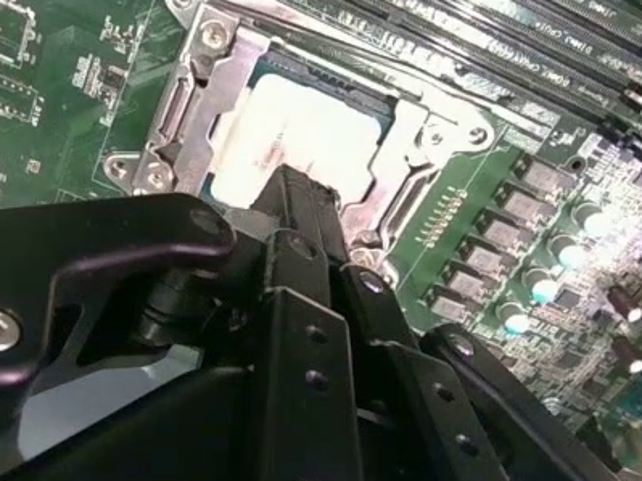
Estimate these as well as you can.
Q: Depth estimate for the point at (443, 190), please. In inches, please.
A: 8.1 in
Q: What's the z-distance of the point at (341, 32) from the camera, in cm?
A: 17.8 cm
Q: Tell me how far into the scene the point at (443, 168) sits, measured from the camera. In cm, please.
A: 19.9 cm
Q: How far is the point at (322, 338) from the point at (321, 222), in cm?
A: 5.4 cm
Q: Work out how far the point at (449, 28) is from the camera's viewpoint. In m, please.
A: 0.179 m
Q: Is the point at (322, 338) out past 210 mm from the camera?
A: No
